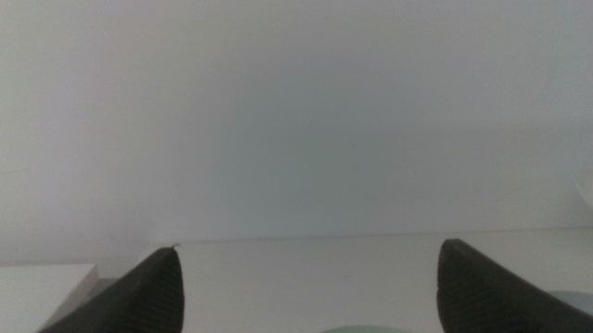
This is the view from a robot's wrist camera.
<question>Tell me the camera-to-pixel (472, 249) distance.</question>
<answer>10.9 centimeters, roughly.</answer>
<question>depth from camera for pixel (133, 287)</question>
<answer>It's about 9.2 centimeters away.</answer>
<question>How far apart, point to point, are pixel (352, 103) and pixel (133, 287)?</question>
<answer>They're about 53.4 centimeters apart.</answer>
